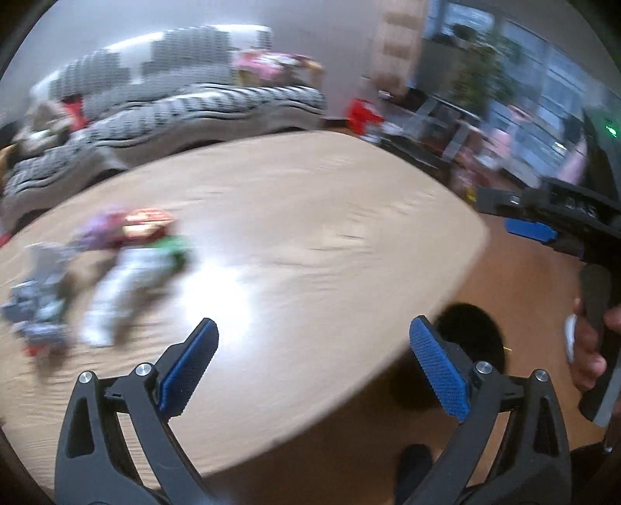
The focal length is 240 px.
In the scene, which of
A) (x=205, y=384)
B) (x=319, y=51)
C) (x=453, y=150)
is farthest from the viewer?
(x=319, y=51)

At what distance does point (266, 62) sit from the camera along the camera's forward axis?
0.931m

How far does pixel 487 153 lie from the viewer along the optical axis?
1.401 m

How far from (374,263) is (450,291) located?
10.3cm

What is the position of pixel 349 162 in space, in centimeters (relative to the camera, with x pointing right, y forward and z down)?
(8.0, 47.1, -18.6)

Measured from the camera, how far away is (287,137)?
548 mm

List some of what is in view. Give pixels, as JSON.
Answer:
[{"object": "leafy plant", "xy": [477, 74]}]

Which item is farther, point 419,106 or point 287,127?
point 419,106

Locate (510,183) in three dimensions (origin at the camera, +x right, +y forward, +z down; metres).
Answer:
(2.552, 2.166, -0.867)

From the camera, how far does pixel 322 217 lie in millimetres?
323

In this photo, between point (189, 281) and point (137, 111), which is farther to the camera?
point (137, 111)

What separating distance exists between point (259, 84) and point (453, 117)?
3.756ft

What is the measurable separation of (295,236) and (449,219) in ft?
0.919

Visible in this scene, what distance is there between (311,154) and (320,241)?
0.273 meters

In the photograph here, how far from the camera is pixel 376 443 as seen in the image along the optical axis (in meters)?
0.449

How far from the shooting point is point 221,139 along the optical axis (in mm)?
841

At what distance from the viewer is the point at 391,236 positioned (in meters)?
0.313

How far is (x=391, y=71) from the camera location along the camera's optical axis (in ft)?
5.657
